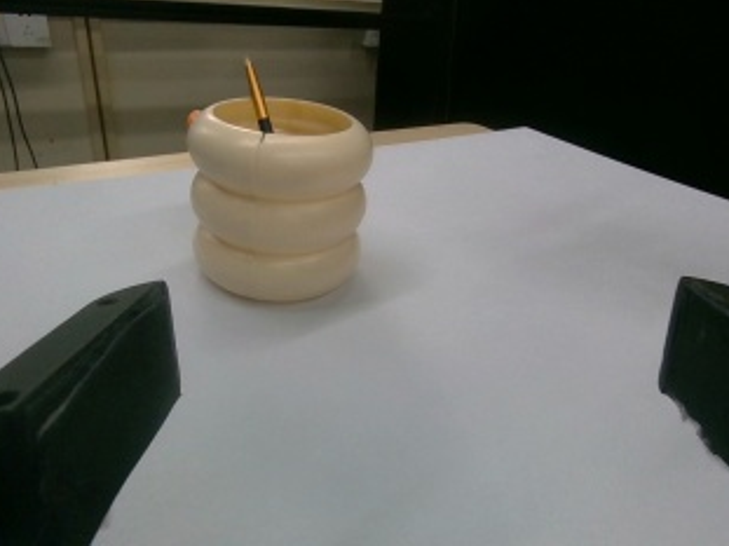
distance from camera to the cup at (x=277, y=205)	265 millimeters.
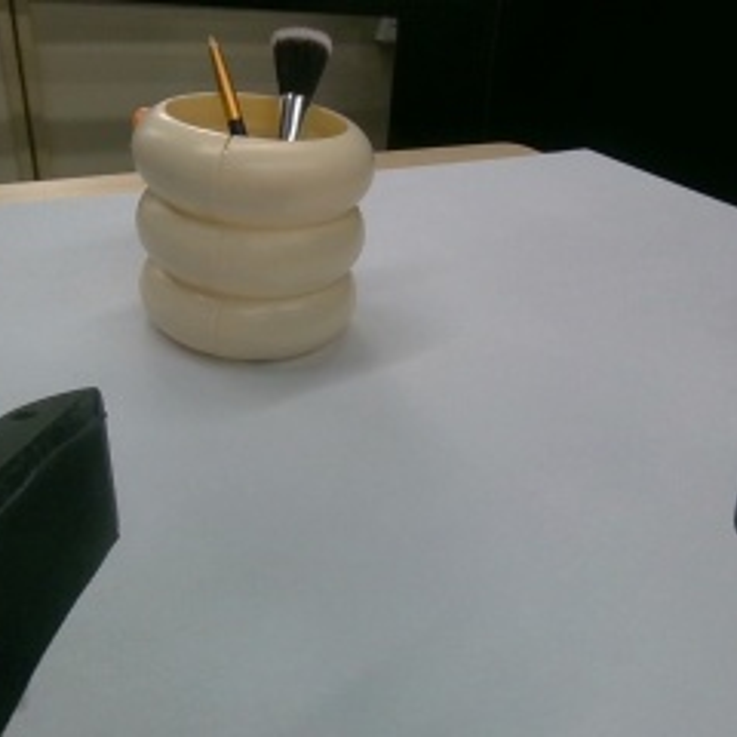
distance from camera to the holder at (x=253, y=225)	263 millimeters.
